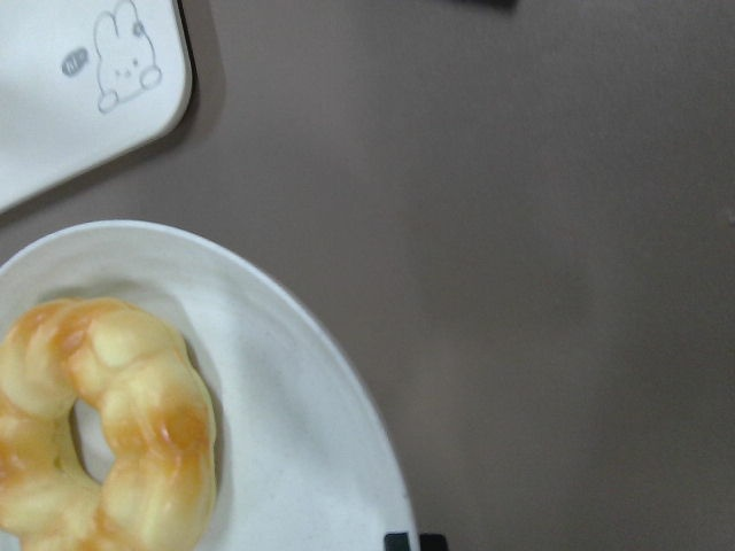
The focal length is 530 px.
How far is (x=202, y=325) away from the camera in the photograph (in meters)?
0.17

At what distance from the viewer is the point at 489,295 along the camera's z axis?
0.832ft

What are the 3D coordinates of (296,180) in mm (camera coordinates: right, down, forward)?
(-40, -51, 293)

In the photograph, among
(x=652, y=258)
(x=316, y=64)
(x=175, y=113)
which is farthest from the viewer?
(x=175, y=113)

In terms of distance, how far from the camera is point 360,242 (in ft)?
0.92

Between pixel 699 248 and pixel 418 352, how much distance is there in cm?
13.3

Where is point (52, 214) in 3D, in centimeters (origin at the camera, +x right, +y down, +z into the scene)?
(-22.3, -4.2, 37.3)

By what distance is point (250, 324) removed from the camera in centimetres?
16.7

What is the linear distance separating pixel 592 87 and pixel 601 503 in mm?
182

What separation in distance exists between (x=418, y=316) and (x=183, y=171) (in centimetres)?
17.1

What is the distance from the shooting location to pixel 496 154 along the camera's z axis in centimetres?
24.6

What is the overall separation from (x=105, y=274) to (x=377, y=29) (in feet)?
0.58

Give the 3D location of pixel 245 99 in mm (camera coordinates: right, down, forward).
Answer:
(-70, -99, 302)

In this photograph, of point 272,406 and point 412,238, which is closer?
point 272,406

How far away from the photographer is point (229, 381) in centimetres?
17.3

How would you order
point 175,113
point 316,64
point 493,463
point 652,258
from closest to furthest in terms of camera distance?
point 652,258 → point 493,463 → point 316,64 → point 175,113

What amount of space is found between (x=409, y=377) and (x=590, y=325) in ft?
0.30

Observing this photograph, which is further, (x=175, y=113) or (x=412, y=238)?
(x=175, y=113)

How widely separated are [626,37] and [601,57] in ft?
0.04

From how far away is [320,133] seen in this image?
0.28 m

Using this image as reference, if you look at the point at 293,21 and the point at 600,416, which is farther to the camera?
the point at 293,21

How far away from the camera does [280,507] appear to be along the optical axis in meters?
0.17

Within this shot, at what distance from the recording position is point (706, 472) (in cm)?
21.9
